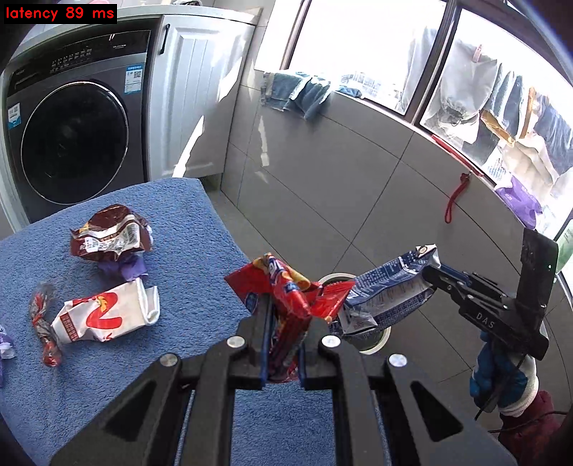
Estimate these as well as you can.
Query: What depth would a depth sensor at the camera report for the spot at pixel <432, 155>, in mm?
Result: Estimated at 393 mm.
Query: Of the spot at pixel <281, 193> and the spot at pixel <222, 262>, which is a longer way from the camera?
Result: It's the spot at pixel <281, 193>.
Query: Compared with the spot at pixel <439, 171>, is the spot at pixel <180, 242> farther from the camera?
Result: Nope.
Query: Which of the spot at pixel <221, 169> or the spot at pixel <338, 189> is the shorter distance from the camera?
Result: The spot at pixel <338, 189> is closer to the camera.
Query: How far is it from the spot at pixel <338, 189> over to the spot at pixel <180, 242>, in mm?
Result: My estimate is 495 mm.
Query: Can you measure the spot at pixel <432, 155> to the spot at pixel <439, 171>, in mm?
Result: About 41 mm, straight-line.
